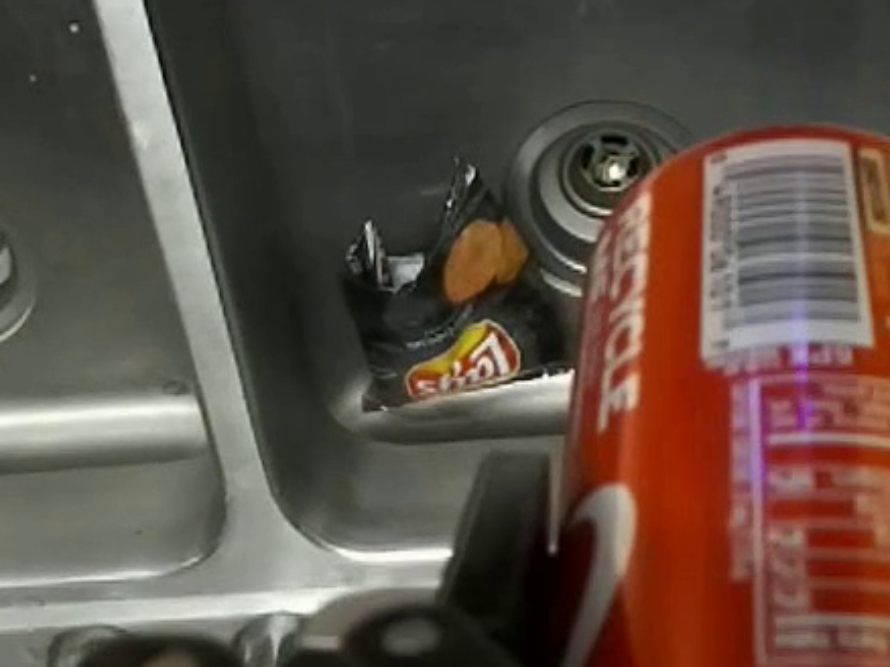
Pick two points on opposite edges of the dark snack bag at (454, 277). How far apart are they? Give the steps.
True size ≈ 9.8 cm
Edge pixels: (346, 301), (529, 262)
Size in pixels = √((529 − 346)² + (301 − 262)²) = 187 px
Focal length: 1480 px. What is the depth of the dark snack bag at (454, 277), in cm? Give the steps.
Depth = focal length × true size ÷ size in pixels = 1480 × 9.8 ÷ 187 = 77.6 cm
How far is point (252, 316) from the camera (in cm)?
72.1
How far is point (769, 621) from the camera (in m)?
0.126
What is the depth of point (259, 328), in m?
0.734
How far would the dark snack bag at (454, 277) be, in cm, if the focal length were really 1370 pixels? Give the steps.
Depth = focal length × true size ÷ size in pixels = 1370 × 9.8 ÷ 187 = 71.8 cm
